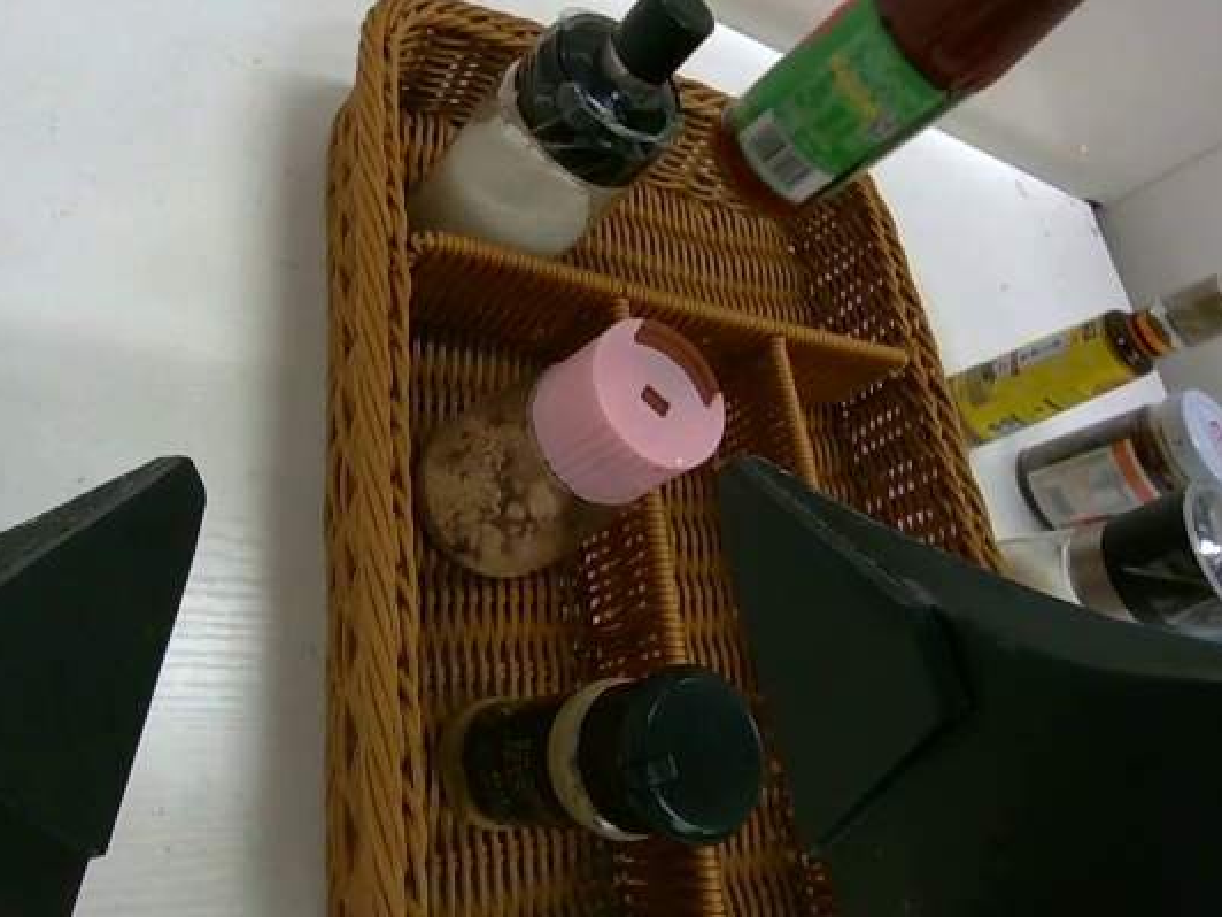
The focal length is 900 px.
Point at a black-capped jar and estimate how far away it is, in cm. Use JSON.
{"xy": [662, 752], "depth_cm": 20.6}
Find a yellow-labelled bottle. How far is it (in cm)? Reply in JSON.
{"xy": [1053, 373], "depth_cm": 46.8}
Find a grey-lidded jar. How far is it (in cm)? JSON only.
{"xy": [1133, 460], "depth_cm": 48.3}
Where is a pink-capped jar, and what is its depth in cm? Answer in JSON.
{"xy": [621, 412], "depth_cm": 24.5}
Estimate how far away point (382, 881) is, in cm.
21.7
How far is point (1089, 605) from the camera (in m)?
0.380
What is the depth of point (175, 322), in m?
0.319
